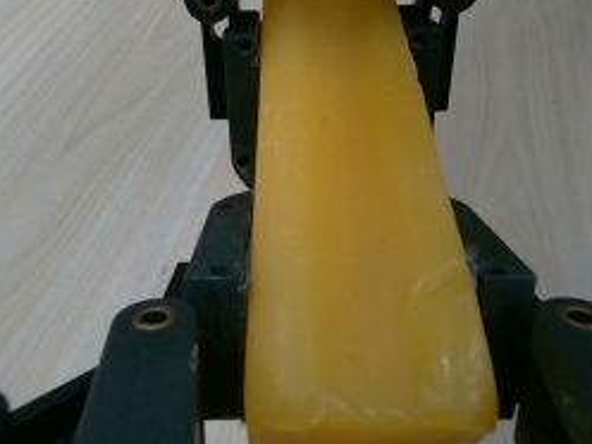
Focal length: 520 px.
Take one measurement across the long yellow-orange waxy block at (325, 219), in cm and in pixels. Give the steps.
Actual span ≈ 3.0 cm
Edge pixels: (254, 219), (452, 219)
Span in the image = 452 − 254 = 198 px
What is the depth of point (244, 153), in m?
0.127
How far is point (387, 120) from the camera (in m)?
0.090
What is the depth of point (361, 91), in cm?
9.4
